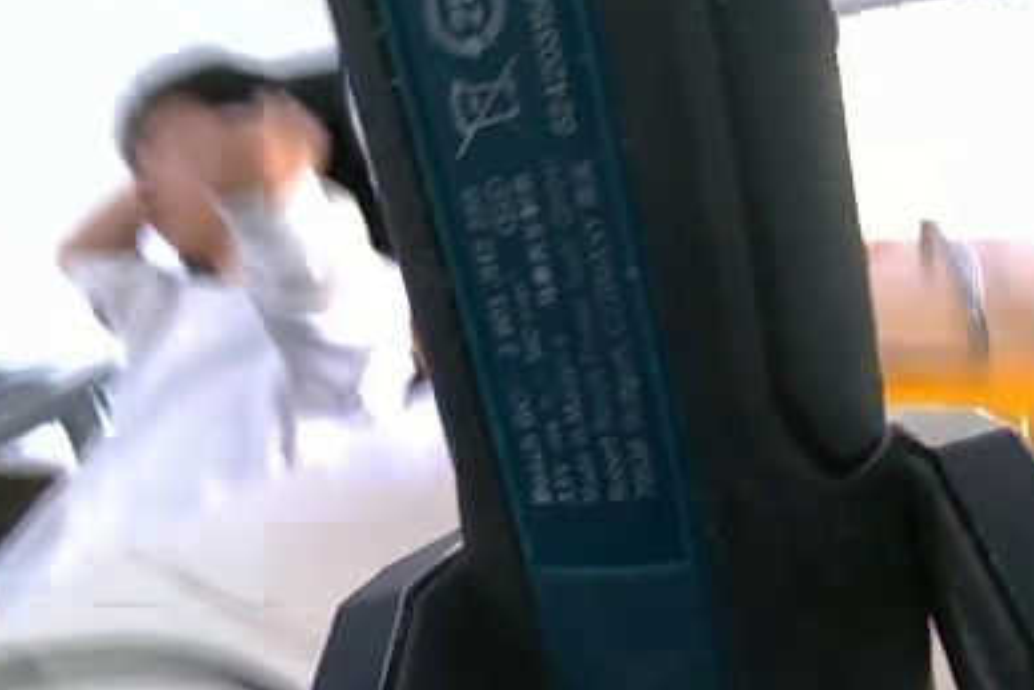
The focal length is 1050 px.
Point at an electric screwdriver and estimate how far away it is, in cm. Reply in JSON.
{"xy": [584, 25], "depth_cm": 6.7}
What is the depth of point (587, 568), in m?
0.080
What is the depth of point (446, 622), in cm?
8.5
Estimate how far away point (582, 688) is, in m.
0.084
